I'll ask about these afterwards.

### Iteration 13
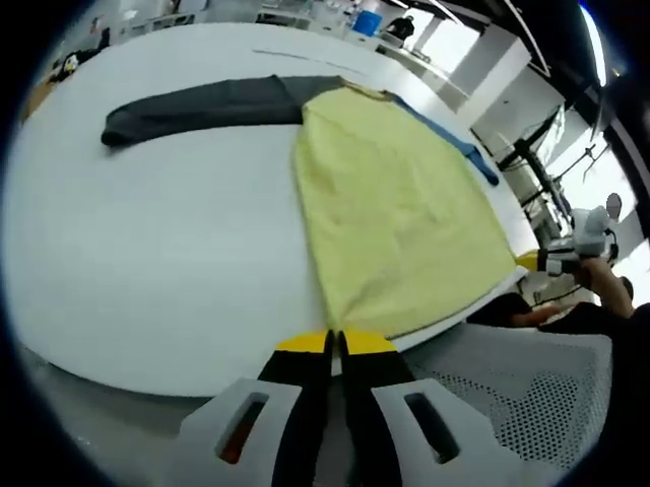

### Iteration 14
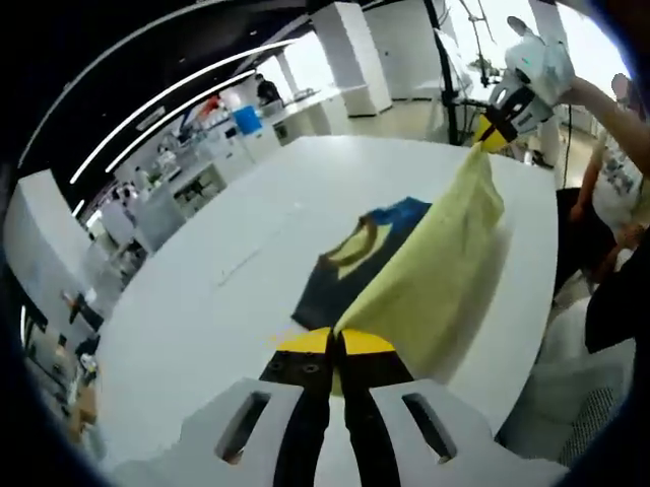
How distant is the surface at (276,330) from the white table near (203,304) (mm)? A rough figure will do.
Around 230 millimetres.
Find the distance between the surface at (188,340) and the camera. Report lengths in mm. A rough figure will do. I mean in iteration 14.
Roughly 355 millimetres.
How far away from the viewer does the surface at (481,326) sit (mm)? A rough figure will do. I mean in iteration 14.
Roughly 218 millimetres from the viewpoint.
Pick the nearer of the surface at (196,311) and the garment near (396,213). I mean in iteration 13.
The closer one is the surface at (196,311).
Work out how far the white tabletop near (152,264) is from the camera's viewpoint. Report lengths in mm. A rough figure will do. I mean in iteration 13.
Close to 103 millimetres.
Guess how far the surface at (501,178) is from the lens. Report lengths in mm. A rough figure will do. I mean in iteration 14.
About 391 millimetres.
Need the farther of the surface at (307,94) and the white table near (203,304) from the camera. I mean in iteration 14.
The surface at (307,94) is the farther one.
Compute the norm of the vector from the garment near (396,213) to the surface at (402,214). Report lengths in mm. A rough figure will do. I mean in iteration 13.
About 7 millimetres apart.
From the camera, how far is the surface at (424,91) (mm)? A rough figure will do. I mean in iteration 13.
Looks like 613 millimetres.
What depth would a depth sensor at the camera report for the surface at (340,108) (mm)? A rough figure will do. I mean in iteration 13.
264 millimetres, roughly.
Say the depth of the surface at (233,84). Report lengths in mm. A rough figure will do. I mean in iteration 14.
It's about 4724 millimetres away.
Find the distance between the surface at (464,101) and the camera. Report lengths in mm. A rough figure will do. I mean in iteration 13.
Roughly 2910 millimetres.
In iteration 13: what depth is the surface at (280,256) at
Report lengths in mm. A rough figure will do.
Depth: 142 millimetres.
